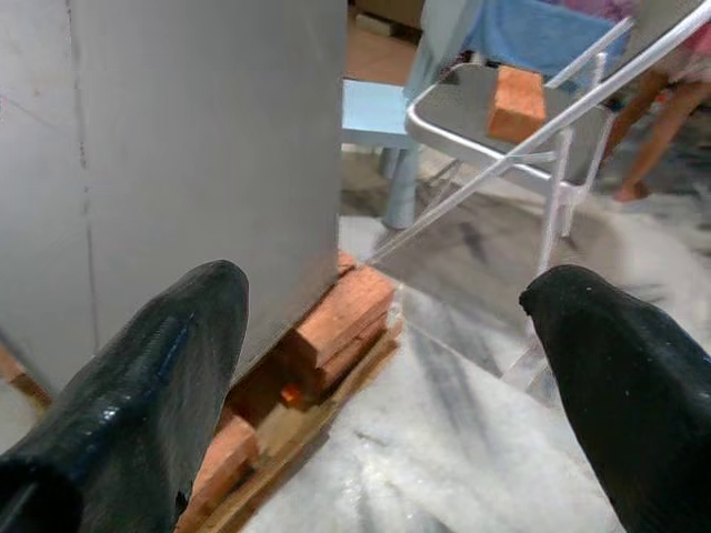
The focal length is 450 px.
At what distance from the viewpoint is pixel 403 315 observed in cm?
106.8

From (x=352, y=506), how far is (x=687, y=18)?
89.0 centimetres

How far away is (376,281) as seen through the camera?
0.882 metres

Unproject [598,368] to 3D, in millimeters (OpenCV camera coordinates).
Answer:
(42, 18, 78)

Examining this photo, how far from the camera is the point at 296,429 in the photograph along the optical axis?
33.52 inches

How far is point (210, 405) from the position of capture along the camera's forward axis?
8.2 cm

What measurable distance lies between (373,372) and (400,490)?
0.233 meters

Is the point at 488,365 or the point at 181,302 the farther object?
the point at 488,365

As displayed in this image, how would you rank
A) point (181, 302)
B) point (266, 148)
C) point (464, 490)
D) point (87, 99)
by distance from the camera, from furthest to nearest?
point (464, 490)
point (266, 148)
point (87, 99)
point (181, 302)

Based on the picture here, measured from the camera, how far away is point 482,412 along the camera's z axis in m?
0.917

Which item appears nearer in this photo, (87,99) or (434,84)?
(87,99)

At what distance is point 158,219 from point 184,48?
154mm

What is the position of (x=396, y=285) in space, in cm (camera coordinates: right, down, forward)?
(10.0, 6.0, 113.0)

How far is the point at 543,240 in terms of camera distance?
885 millimetres

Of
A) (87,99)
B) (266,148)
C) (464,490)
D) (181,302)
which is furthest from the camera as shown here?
(464,490)

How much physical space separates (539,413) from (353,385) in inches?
15.25

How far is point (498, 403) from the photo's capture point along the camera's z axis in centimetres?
93.3

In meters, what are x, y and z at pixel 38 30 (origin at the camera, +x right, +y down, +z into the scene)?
(-0.196, -0.143, 0.278)

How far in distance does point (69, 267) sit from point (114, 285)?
51 mm

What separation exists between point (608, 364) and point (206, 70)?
40.6cm

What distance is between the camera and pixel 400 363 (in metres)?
0.981

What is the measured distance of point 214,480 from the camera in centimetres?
69.5

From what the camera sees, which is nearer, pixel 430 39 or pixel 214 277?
pixel 214 277
